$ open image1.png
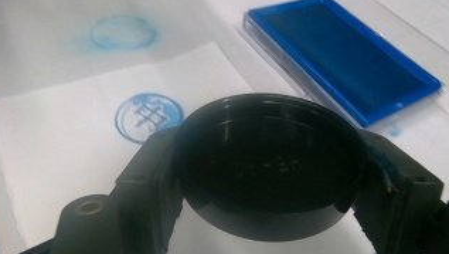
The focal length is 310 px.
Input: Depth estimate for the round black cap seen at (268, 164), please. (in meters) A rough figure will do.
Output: 0.10 m
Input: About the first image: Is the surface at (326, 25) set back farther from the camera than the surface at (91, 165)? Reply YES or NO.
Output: YES
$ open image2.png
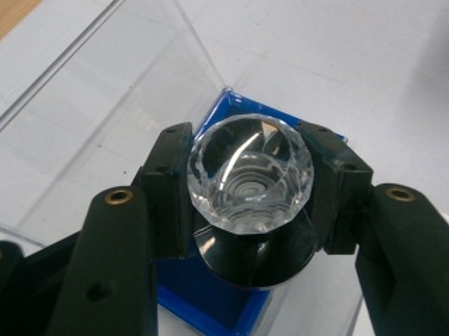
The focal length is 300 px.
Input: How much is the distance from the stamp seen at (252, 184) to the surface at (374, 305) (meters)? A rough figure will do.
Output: 0.05 m
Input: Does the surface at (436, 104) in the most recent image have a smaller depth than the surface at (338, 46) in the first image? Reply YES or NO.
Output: YES
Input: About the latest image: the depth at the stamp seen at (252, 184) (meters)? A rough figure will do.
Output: 0.10 m
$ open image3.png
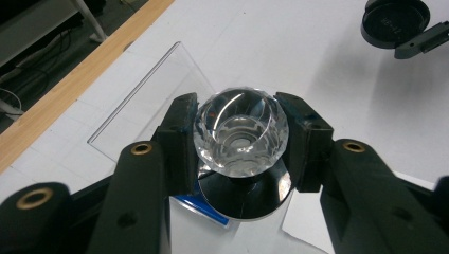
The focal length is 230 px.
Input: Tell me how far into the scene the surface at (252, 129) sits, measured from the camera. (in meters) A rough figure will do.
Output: 0.10 m
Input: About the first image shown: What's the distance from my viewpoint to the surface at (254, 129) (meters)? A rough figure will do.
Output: 0.12 m
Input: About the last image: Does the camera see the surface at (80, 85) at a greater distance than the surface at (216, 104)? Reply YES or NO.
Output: YES
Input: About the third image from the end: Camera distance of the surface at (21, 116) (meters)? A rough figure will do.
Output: 0.18 m
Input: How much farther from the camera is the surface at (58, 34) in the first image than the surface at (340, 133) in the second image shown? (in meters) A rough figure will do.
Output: 0.03 m
